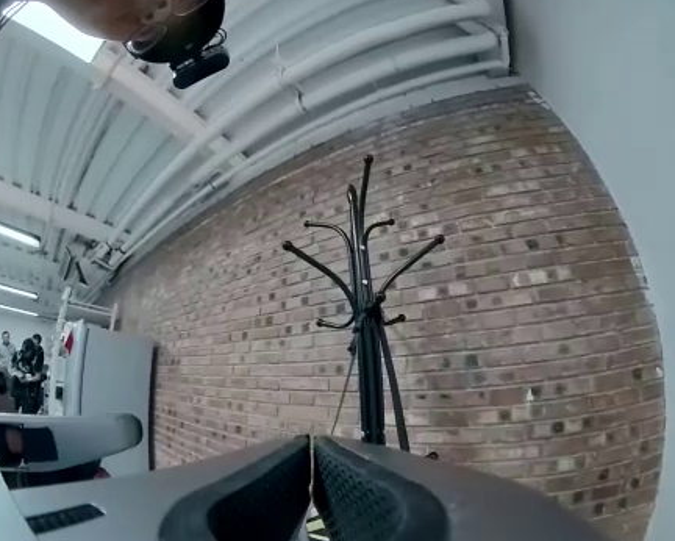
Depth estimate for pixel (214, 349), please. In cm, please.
113.6 centimeters
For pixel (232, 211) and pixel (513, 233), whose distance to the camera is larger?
pixel (232, 211)
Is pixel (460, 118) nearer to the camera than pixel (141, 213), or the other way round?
pixel (460, 118)
